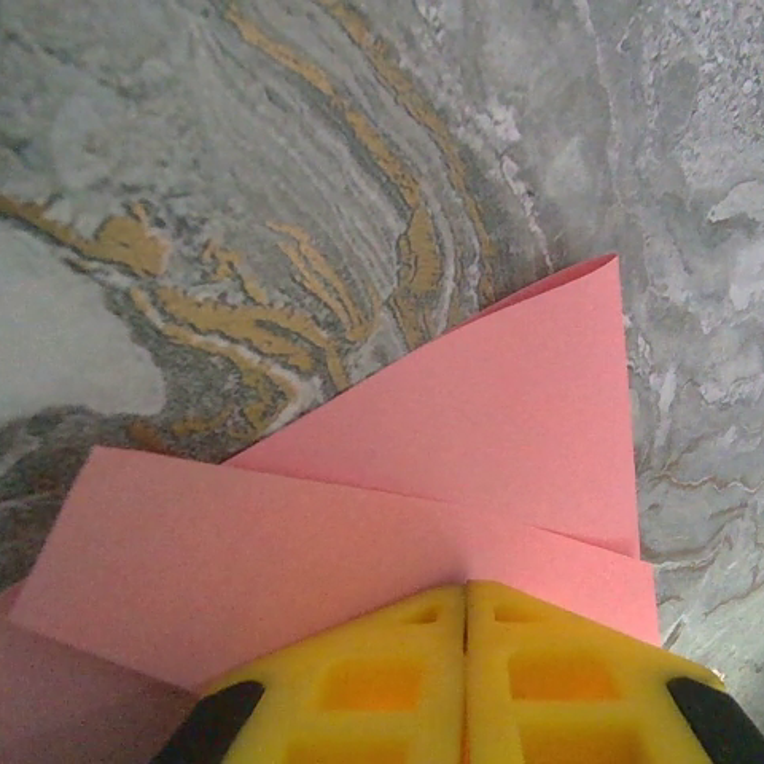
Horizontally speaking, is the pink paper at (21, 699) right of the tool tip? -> No.
